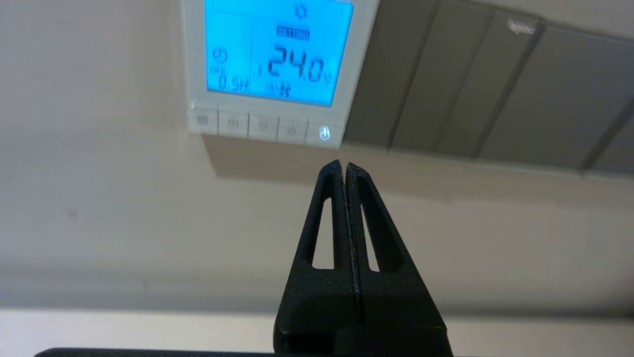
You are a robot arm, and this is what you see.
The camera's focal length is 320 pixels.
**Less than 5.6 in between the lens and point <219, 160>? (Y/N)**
N

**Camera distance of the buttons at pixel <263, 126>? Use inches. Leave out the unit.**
7

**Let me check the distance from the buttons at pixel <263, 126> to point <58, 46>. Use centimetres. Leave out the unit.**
10

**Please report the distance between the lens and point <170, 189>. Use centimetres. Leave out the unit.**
21

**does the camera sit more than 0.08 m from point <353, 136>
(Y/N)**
Y

